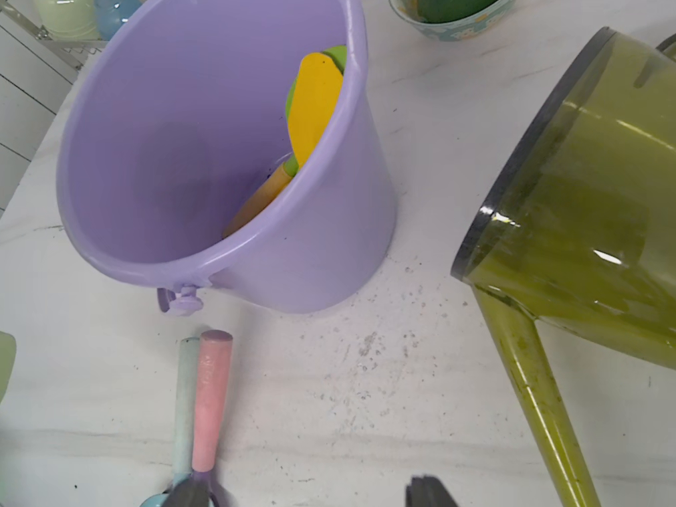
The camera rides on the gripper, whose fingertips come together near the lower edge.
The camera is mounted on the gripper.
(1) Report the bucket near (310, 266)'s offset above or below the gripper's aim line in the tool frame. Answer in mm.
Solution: down by 47
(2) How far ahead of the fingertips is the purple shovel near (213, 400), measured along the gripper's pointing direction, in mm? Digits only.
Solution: 202
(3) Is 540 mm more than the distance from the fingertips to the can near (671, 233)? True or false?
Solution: true
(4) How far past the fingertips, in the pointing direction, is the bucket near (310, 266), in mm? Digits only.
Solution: 180
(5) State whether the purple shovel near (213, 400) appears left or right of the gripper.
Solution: left
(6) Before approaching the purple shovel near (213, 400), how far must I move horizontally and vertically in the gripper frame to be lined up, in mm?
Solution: left by 76, then down by 171
